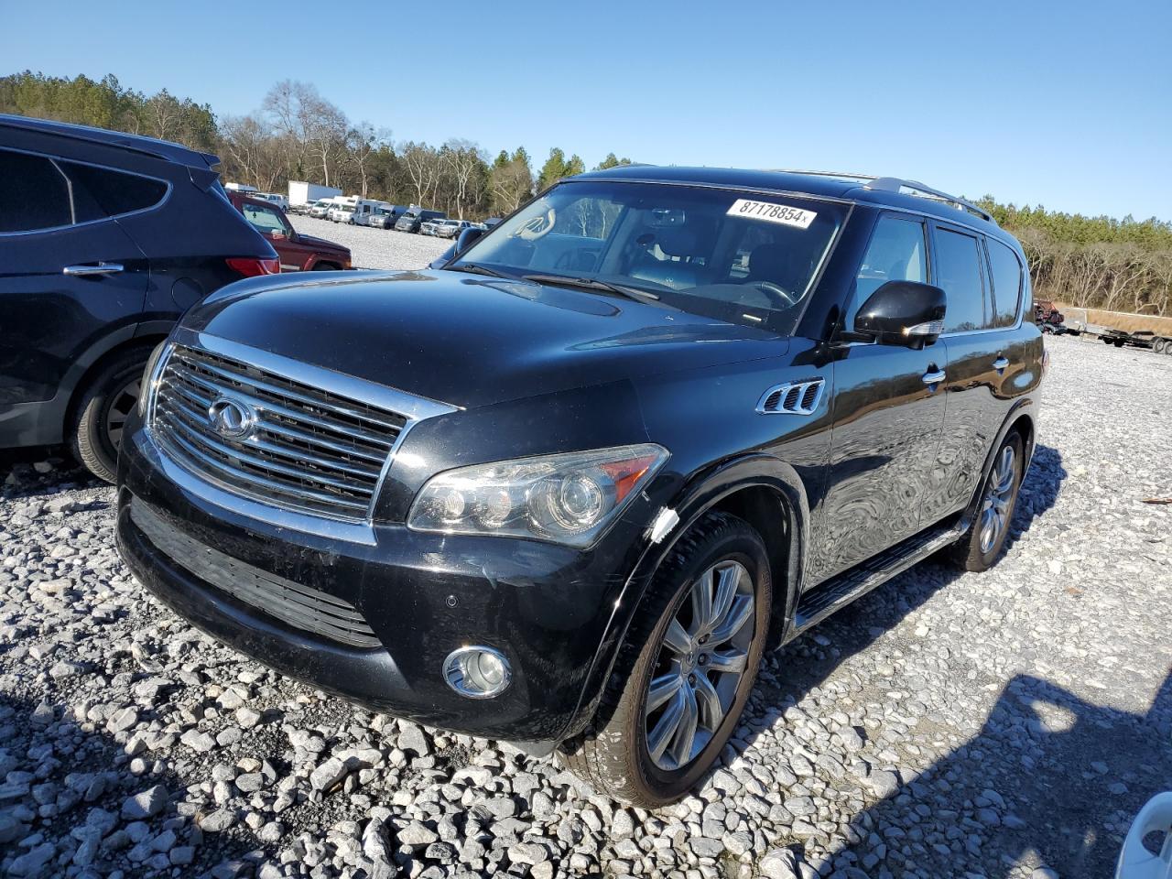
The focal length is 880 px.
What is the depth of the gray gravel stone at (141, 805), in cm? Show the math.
Edge pixels: (121, 815), (168, 794)
Physical span ≈ 14.1 cm
Span in pixels = sqrt((168 - 121)^2 + (815 - 794)^2) = 51 px
Depth = focal length * physical span / span in pixels = 880 * 14.1 / 51 = 243.3 cm
